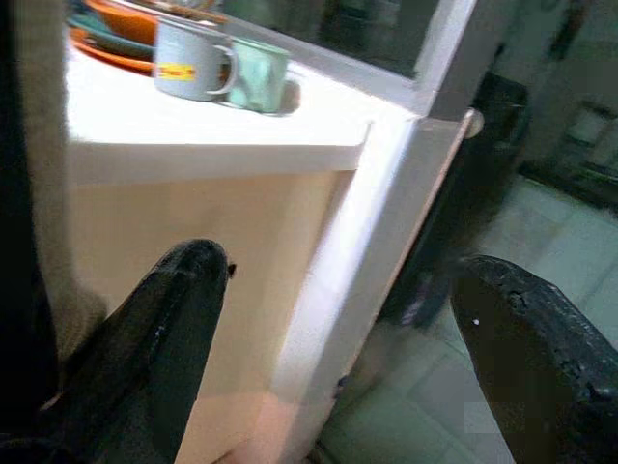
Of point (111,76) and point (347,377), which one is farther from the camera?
point (347,377)
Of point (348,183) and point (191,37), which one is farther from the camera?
point (348,183)
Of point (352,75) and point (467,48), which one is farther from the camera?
point (352,75)
